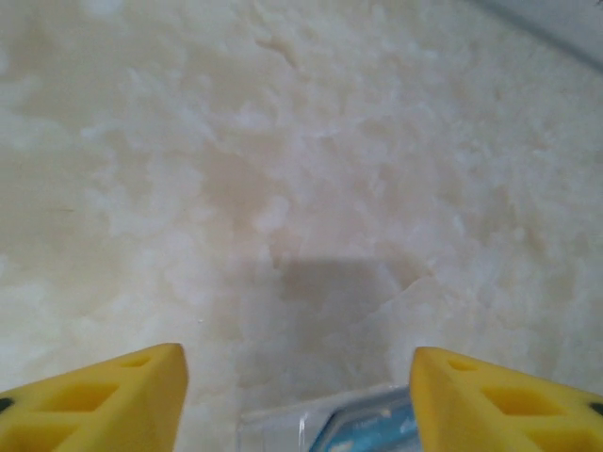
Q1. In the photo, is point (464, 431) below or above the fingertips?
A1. Point (464, 431) appears below the fingertips in the photo.

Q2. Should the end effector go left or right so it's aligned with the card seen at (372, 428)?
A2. Right, judging by the image.

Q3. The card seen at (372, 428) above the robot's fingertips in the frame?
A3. No.

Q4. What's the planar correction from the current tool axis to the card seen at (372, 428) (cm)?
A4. It's 3.1 centimeters right and 6.7 centimeters down in the gripper's frame.

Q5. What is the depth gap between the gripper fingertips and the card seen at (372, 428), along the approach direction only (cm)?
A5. The card seen at (372, 428): 3.0 centimeters.

